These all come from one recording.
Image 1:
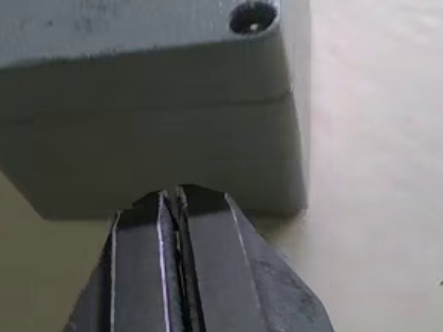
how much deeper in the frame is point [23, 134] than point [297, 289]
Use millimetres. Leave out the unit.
43
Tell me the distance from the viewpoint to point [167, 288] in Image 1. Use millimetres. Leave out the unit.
72
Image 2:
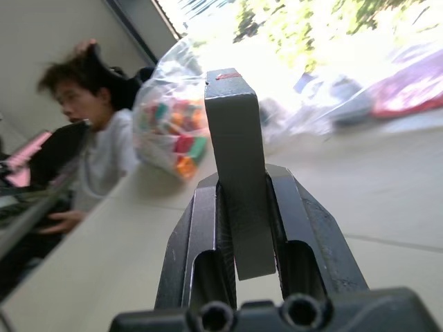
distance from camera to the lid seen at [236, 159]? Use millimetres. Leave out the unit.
82
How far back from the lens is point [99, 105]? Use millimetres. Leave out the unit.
936
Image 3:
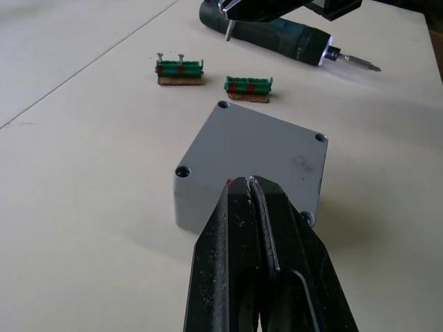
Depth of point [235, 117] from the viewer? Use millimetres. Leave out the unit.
174
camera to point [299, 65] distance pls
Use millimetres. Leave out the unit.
323
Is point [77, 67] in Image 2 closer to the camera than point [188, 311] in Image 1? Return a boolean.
false
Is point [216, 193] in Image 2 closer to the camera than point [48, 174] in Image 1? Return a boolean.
true
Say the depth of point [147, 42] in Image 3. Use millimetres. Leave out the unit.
321
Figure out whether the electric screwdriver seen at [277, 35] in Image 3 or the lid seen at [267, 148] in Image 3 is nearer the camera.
lid
